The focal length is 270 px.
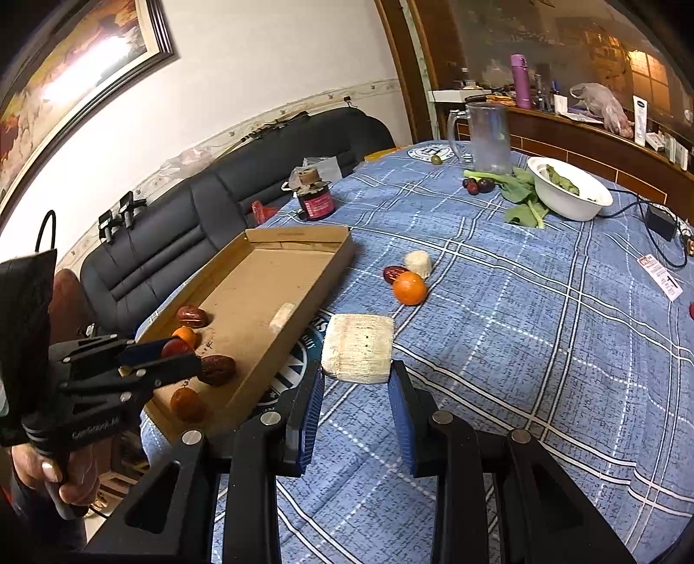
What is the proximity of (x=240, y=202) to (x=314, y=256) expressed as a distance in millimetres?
925

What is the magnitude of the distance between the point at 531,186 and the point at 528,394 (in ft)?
1.193

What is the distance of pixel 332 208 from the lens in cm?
45.3

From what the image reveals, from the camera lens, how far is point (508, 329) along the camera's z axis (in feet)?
0.698

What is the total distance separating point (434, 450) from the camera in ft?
0.223

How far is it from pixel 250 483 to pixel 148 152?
5.062 ft

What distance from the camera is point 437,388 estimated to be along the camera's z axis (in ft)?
0.634

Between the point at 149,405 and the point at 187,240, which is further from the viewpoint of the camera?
the point at 187,240

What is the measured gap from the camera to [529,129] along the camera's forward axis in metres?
0.658

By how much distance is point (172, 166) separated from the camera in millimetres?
878

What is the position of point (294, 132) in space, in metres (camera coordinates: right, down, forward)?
(-0.290, -0.811, 1.101)

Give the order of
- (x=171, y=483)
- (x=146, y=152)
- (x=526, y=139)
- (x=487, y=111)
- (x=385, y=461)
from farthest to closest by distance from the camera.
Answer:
(x=146, y=152) > (x=526, y=139) > (x=487, y=111) > (x=385, y=461) > (x=171, y=483)

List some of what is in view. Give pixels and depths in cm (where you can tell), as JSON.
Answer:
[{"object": "black sofa", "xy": [217, 195], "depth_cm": 102.7}, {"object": "adapter", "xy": [662, 221]}, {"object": "clear mug", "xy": [488, 137]}, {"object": "white bowl", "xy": [573, 191]}, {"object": "dark jar", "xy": [315, 202], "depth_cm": 42.9}, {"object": "tray", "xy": [260, 278], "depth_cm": 35.7}]

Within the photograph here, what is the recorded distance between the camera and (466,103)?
835 millimetres

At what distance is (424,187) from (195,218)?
3.369 feet

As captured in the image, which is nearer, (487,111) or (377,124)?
(487,111)

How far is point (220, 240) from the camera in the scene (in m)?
1.077

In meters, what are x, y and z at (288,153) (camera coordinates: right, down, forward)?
(-0.308, -0.685, 1.101)
